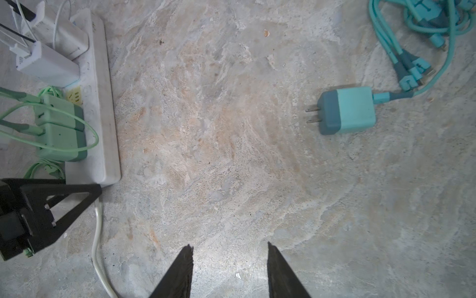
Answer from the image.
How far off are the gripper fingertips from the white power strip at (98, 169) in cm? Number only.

25.4

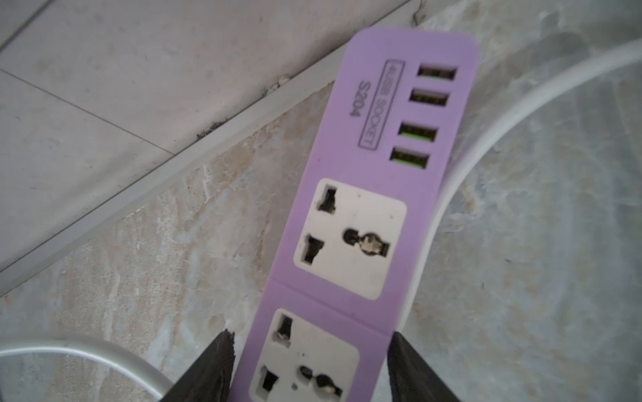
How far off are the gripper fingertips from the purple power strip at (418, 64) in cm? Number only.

11.2

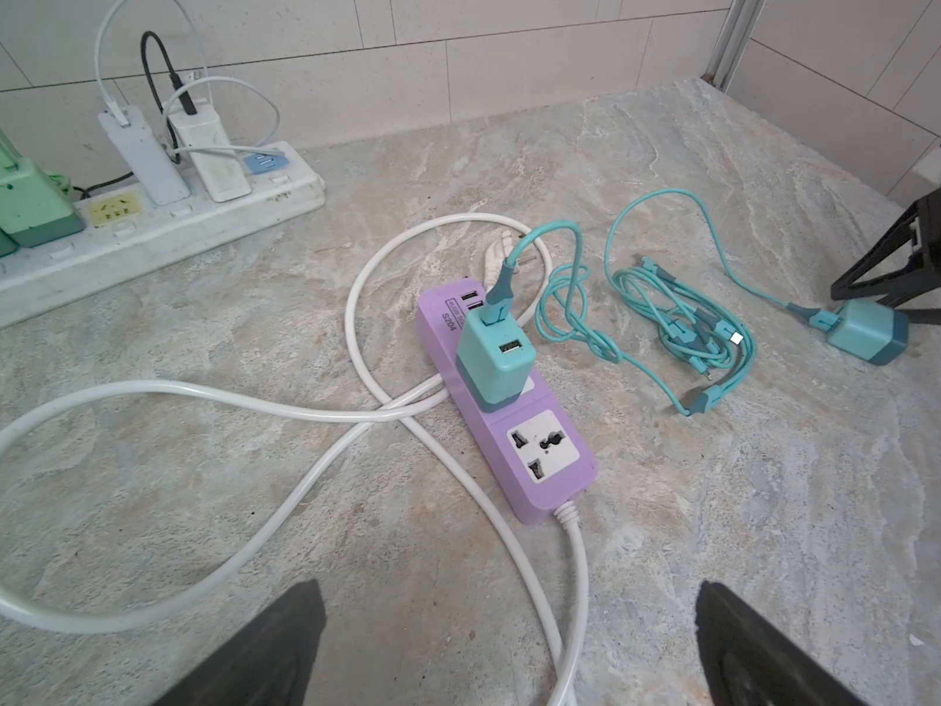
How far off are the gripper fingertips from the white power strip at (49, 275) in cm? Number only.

41.0

